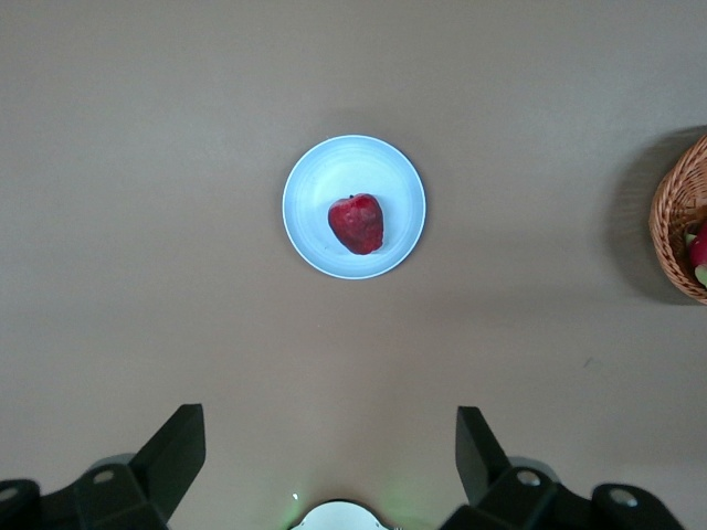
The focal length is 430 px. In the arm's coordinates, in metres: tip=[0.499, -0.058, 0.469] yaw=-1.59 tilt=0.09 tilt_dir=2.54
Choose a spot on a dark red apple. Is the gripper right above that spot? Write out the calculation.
Dark red apple: pixel (355, 215)
Going straight down, the gripper lands at: (365, 260)
Offset right in the picture: about -0.010 m
Offset up in the picture: about 0.067 m
Picture right, in the arm's axes = (cos(yaw), sin(yaw)) = (cos(-1.59), sin(-1.59)) = (-0.019, -1.000)
Picture up, in the arm's axes = (-sin(yaw), cos(yaw)) = (1.000, -0.019)
Move = offset right * picture right + offset up * picture up = -0.010 * (-0.019, -1.000) + 0.067 * (1.000, -0.019) = (0.067, 0.009) m
Goal = tip + move = (0.499, -0.058) + (0.067, 0.009) = (0.566, -0.049) m
Distance to move = sqrt(0.067^2 + 0.009^2) = 0.068 m
Lined up (within 0.02 m)? 0.068 >= 0.02, so no
